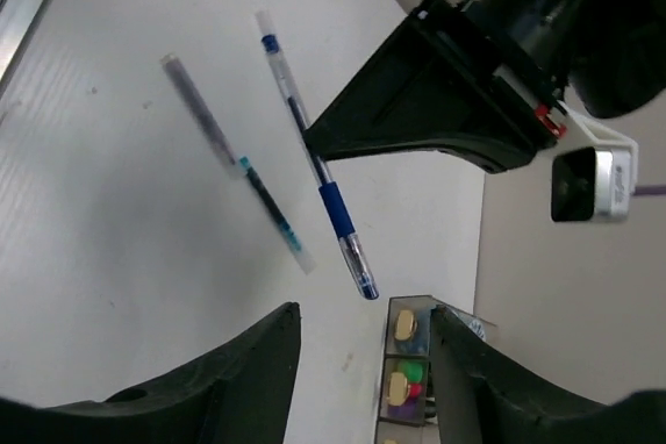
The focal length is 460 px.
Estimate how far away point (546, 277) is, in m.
0.763
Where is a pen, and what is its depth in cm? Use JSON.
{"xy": [173, 65], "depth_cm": 39.5}
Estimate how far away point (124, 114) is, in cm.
35.9
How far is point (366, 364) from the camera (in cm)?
56.9
